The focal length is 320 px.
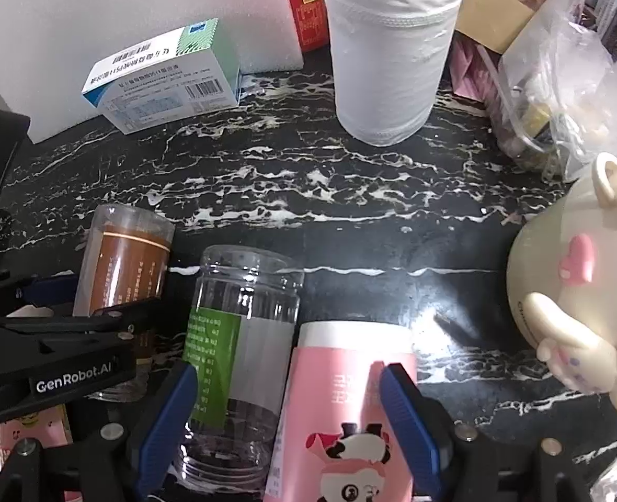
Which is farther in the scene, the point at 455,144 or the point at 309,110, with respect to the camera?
the point at 309,110

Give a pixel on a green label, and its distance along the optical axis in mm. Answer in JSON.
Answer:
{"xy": [214, 364], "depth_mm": 139}

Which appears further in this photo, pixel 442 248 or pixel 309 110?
pixel 309 110

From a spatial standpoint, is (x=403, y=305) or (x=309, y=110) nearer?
(x=403, y=305)

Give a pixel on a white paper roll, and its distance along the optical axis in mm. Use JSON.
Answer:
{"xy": [389, 39], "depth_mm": 130}

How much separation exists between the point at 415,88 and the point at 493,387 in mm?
194

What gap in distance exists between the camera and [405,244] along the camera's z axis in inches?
8.02

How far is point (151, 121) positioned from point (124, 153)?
40 mm

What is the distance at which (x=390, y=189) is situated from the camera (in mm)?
214

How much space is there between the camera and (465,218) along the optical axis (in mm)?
203

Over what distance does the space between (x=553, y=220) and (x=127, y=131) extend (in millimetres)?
332

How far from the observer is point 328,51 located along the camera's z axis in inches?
10.05

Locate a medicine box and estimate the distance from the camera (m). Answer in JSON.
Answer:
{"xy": [164, 76], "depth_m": 0.199}

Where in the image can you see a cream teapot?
(603, 275)

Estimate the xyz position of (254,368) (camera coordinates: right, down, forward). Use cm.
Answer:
(-2.5, 5.5, 14.4)

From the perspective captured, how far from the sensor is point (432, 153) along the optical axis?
0.22m

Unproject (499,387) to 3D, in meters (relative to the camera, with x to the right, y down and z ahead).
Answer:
(0.128, 0.086, 0.171)

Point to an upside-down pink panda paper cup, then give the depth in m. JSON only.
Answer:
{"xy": [341, 453], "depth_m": 0.112}

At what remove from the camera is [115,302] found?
160 mm

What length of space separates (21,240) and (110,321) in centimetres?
26.7

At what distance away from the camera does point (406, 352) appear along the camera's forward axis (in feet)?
0.46

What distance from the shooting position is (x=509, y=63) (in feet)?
0.55
